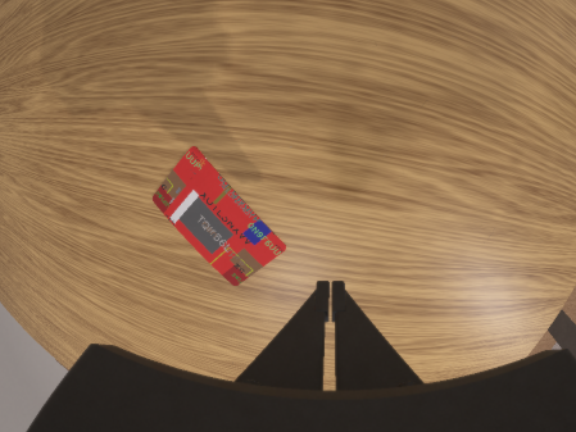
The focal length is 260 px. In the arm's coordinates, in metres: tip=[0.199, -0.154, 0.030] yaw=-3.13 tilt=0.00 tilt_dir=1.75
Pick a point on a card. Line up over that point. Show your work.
Card: at (216, 219)
Where the gripper would land: (330, 245)
Offset right in the image ~ -0.072 m
Offset up in the image ~ 0.016 m
Image right, in the arm's axes = (cos(yaw), sin(yaw)) = (cos(-3.13), sin(-3.13)) = (-1.000, -0.012)
Image up, in the arm's axes = (-sin(yaw), cos(yaw)) = (0.012, -1.000)
Move = offset right * image right + offset up * image up = -0.072 * (-1.000, -0.012) + 0.016 * (0.012, -1.000) = (0.072, -0.015) m
New position = tip + move = (0.199, -0.154) + (0.072, -0.015) = (0.271, -0.169) m
Length of the move = sqrt(0.072**2 + (-0.015)**2) = 0.074 m
Lined up before the move (within 0.02 m)? 0.074 >= 0.02, so no
